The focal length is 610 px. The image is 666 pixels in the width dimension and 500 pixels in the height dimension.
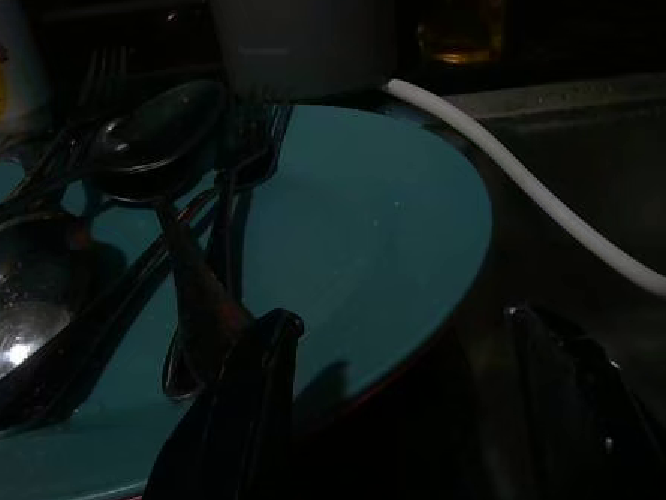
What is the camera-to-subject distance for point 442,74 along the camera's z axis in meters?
0.400

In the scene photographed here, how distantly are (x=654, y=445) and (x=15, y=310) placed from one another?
0.172m

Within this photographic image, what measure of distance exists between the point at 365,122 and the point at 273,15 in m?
0.121

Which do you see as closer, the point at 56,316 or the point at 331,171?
the point at 56,316

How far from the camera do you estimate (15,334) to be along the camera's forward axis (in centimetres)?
17.5

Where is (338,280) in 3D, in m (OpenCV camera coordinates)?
(0.002, 0.010, 0.194)

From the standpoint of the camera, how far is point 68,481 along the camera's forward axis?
0.120 metres

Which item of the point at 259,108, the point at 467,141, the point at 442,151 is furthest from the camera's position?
the point at 467,141

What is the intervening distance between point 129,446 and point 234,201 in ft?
0.431

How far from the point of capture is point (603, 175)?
39.7 cm

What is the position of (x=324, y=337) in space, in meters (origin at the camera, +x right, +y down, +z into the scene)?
(-0.003, 0.023, 0.163)

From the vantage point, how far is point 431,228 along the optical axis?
19.1 centimetres

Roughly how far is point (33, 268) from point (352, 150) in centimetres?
12.8

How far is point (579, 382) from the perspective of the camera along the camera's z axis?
0.267 ft

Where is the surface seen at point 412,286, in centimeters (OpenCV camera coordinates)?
(2.1, 1.0, 16.6)

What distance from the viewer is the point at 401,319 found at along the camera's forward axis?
0.151m

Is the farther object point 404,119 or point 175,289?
point 404,119

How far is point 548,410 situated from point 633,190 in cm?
36.0

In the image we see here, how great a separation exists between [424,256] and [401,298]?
2.1 cm

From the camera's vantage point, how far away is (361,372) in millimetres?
133

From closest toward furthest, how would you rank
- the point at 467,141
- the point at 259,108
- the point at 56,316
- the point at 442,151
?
the point at 56,316 → the point at 442,151 → the point at 259,108 → the point at 467,141

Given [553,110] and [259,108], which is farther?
[553,110]

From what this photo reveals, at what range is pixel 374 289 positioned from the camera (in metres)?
0.177
